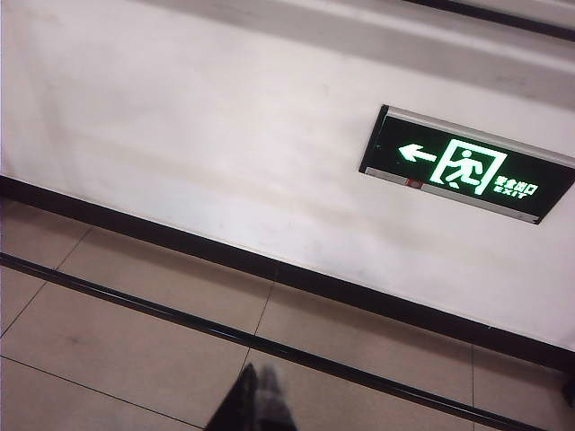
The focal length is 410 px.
(1) Give me the range from the camera to the brown floor tiles @ (136,333).
Solution: 43.3 inches
(2) Please verify whether the lens is less than 10 inches from the surface at (419,73).
Solution: no
(3) camera to the surface at (369,291) distance pls
Solution: 45.7 inches
(4) Need the farther of the surface at (83,262) and the surface at (466,38) from the camera.
Solution: the surface at (83,262)
(5) Distance between the brown floor tiles @ (136,333) and the surface at (250,24) please
Solution: 32.8 inches
